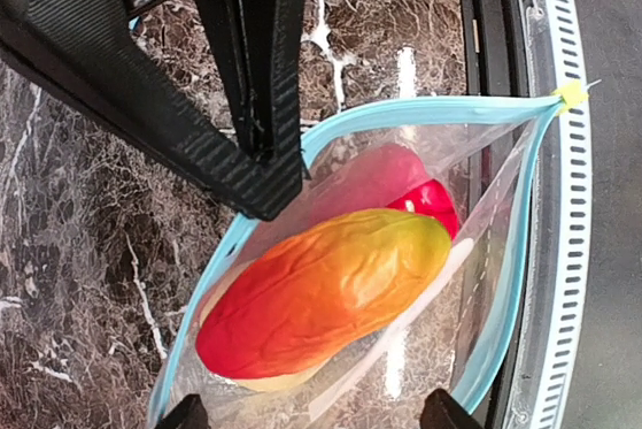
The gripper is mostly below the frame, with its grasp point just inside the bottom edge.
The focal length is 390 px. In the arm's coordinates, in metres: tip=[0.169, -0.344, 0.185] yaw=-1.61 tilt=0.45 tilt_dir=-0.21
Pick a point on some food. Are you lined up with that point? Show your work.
Food: at (331, 285)
Spot straight below the gripper: (305, 353)
Error right in the picture: about 0.009 m
Error up in the picture: about 0.026 m
Picture right, in the arm's axes = (cos(yaw), sin(yaw)) = (cos(-1.61), sin(-1.61)) = (-0.039, -0.999)
Picture up, in the arm's axes = (-sin(yaw), cos(yaw)) = (0.999, -0.039)
Move = error right * picture right + error up * picture up = 0.009 * (-0.039, -0.999) + 0.026 * (0.999, -0.039) = (0.026, -0.010) m
New position = tip + move = (0.169, -0.344) + (0.026, -0.010) = (0.195, -0.354) m
Distance to move = sqrt(0.026^2 + (-0.010)^2) = 0.028 m
Lined up (within 0.02 m)? 0.028 >= 0.02, so no
